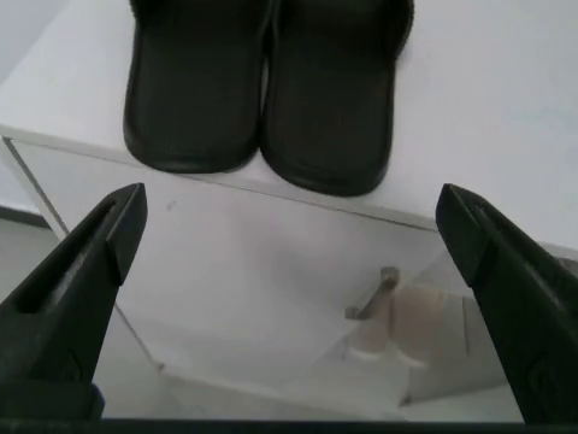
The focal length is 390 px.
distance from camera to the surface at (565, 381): 7.4 centimeters.
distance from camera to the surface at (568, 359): 7.2 centimeters.
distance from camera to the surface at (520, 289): 8.7 centimeters.
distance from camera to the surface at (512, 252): 9.3 centimeters.
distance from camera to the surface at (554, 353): 7.6 centimeters.
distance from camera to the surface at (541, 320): 8.0 centimeters.
